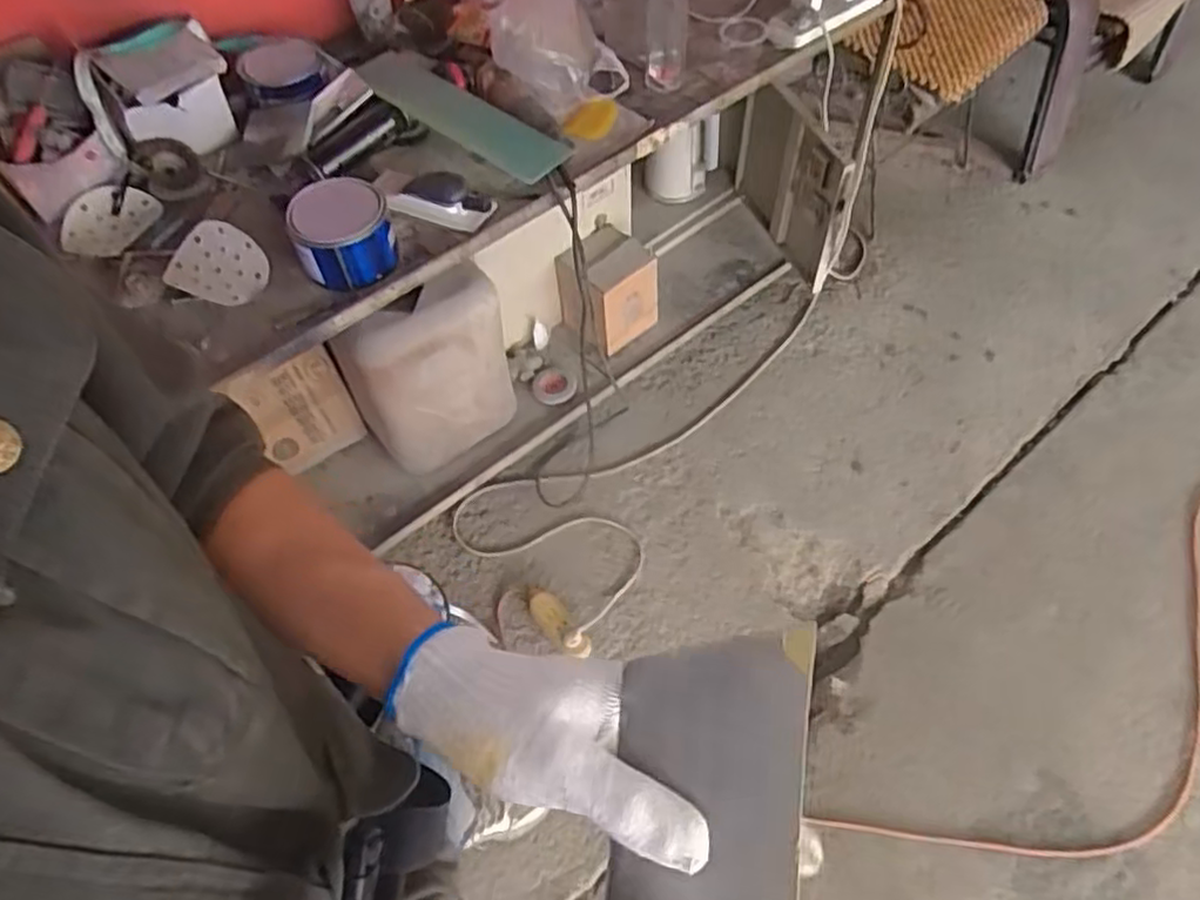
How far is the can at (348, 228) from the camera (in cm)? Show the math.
Opposite edges: (341, 177), (341, 291)
Real span ≈ 15.8 cm
Span in pixels = 291 - 177 = 114 px
Focal length ≈ 760 px
Depth = focal length · real span / span in pixels = 760 · 15.8 / 114 = 105.3 cm
